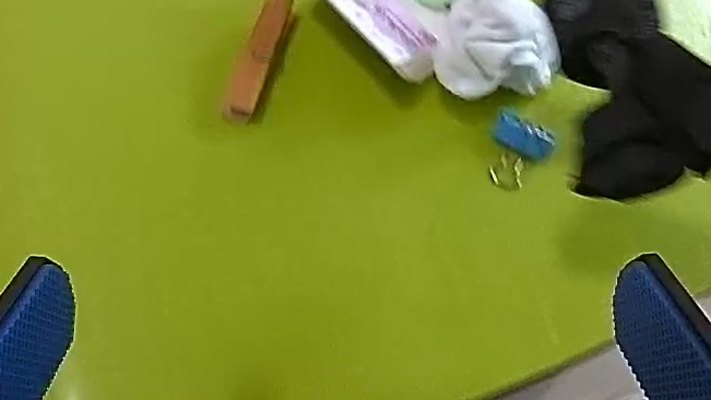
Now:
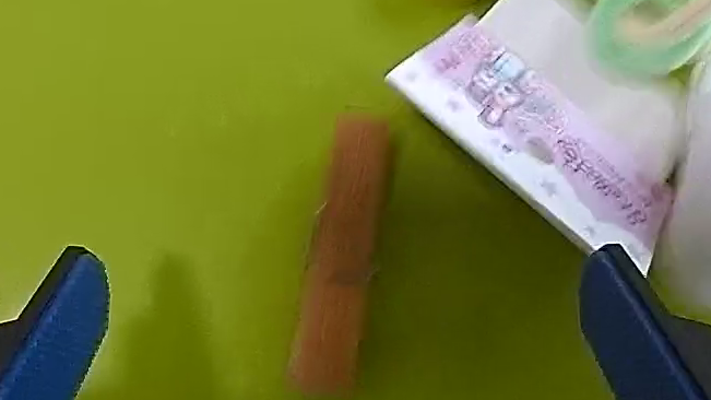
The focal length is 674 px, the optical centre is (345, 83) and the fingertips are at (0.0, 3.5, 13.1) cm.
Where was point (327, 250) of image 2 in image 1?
[252, 43]
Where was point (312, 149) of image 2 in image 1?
[251, 9]
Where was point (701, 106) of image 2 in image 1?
[462, 10]
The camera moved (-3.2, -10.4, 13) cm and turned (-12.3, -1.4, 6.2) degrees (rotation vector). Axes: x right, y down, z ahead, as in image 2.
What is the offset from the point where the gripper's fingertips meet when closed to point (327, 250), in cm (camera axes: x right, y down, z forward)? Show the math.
Match in image 1: (252, 43)
Lens distortion: small
Corrected for the turn = (252, 43) rotated by (12.3, 1.4, -6.2) degrees = (254, -96)
Disparity in y = -96 − 250 = -346 px
Pixels from centre = -96 − 83 = -179 px
Depth = (focal length × move down − pixels from centre × move ahead) ÷ disparity = (674 × (-10.4) − (-179) × 13) ÷ (-346) = (-7009.6 − (-2327)) ÷ (-346) = -4682.6 ÷ (-346) = 13.5 cm
Right of the camera = (x − centre x) × depth ÷ focal length = (327 − 345) × 13.5 ÷ 674 = -0.4 cm
Down from the camera = (y − centre y) × depth ÷ focal length = (250 − 83) × 13.5 ÷ 674 = 3.3 cm
Offset = (right, down, depth) − fingertips = (-0.4, 3.3, 13.5) − (0.0, 3.5, 13.1) = (-0.4, -0.2, 0.4) cm
Between the fingers? yes
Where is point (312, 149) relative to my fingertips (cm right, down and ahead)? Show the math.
Match in image 1: (251, 9)
Lens distortion: small
Corrected for the turn = (251, 9) rotated by (12.3, 1.4, -6.2) degrees = (248, -132)
Disparity in y = -132 − 149 = -281 px
Pixels from centre = -132 − 83 = -215 px
Depth = (focal length × move down − pixels from centre × move ahead) ÷ disparity = (674 × (-10.4) − (-215) × 13) ÷ (-281) = (-7009.6 − (-2795)) ÷ (-281) = -4214.6 ÷ (-281) = 15.0 cm
Right of the camera = (x − centre x) × depth ÷ focal length = (312 − 345) × 15.0 ÷ 674 = -0.7 cm
Down from the camera = (y − centre y) × depth ÷ focal length = (149 − 83) × 15.0 ÷ 674 = 1.5 cm
Offset = (right, down, depth) − fingertips = (-0.7, 1.5, 15.0) − (0.0, 3.5, 13.1) = (-0.7, -2.0, 1.9) cm
Between the fingers? no
